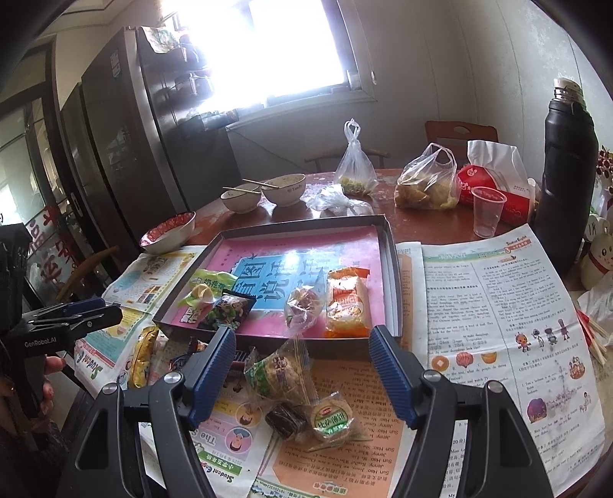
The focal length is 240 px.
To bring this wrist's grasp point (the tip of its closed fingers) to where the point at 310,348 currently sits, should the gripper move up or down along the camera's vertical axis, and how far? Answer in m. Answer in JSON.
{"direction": "down", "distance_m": 0.039}

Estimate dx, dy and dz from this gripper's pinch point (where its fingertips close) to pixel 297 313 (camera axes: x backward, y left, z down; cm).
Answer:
(-9.7, 0.8, 0.8)

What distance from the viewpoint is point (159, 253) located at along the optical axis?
50.2 cm

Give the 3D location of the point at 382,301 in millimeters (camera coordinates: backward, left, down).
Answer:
(-252, -87, 37)

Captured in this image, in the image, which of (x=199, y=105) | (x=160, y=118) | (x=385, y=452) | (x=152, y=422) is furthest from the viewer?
(x=199, y=105)

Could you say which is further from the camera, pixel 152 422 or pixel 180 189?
pixel 180 189

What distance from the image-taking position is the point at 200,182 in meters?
1.066

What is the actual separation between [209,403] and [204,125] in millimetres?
1118

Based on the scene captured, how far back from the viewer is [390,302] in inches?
9.62

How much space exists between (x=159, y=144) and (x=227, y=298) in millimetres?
935

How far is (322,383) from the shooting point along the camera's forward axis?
204 mm

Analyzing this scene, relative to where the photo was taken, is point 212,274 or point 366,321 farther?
point 212,274

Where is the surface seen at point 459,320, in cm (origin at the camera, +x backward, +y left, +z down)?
(-21.6, -17.3, 5.9)

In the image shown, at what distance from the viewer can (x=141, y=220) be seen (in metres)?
1.009

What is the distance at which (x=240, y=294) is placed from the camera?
283 millimetres

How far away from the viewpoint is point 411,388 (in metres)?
0.069

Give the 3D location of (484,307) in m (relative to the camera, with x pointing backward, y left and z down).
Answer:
(-0.217, -0.215, 0.047)

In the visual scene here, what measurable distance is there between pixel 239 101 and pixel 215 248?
1294mm

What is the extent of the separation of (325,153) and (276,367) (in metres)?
1.312

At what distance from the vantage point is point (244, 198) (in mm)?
555

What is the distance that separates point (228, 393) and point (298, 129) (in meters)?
1.371

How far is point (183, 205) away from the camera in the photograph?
3.165 ft

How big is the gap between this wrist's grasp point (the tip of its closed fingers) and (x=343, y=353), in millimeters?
97

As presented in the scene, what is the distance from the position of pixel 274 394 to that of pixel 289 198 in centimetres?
45.9

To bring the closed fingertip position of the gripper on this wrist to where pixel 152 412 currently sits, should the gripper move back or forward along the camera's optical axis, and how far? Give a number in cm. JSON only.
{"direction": "back", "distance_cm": 7.6}

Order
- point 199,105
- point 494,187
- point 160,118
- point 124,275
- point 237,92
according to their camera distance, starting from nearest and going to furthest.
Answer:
1. point 494,187
2. point 124,275
3. point 160,118
4. point 199,105
5. point 237,92

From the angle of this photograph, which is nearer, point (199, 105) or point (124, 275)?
point (124, 275)
